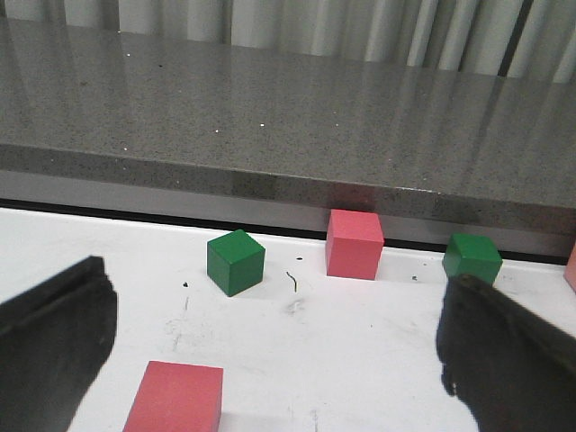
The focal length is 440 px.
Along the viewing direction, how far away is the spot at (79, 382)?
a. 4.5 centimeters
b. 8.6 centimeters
b
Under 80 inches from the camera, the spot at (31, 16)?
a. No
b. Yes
b
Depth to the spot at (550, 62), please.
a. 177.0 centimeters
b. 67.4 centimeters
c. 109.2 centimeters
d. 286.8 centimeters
c
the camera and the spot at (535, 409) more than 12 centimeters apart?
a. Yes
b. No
b
